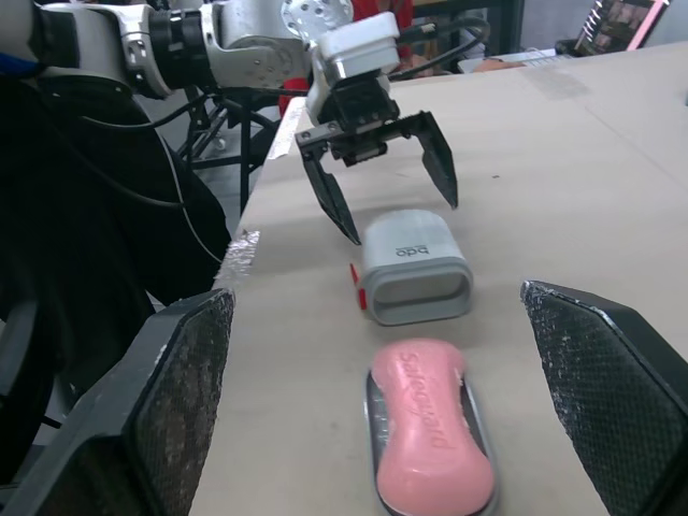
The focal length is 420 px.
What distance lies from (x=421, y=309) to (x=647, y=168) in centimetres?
27.6

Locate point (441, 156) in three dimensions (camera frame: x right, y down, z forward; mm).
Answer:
(69, -76, 308)

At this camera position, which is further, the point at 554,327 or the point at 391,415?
the point at 391,415

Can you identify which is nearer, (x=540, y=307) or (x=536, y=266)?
(x=540, y=307)

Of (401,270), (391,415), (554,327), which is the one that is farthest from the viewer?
(401,270)

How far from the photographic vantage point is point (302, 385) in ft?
0.788

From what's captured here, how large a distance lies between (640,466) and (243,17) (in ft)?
1.084

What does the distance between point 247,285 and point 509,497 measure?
21.9cm

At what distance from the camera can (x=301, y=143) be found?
0.939 ft

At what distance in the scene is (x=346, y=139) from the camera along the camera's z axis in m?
0.304

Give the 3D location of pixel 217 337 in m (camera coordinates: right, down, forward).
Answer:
(-0.027, 0.016, 0.088)

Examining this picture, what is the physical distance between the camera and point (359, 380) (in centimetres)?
23.9

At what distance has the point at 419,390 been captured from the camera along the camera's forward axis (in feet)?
0.656

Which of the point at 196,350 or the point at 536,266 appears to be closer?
the point at 196,350

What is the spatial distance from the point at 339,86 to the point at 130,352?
0.231 m

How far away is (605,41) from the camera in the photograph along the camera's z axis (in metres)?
0.977

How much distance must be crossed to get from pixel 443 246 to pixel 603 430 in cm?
19.7

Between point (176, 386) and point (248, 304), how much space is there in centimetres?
24.1

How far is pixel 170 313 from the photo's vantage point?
76 mm

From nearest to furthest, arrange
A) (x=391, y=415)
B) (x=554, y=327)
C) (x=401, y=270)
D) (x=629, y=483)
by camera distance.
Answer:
(x=629, y=483), (x=554, y=327), (x=391, y=415), (x=401, y=270)

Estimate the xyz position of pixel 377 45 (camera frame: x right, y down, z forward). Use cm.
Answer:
(1.8, -12.0, 23.4)

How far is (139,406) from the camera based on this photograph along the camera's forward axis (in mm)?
57

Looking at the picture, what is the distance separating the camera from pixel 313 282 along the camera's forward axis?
31.4 centimetres
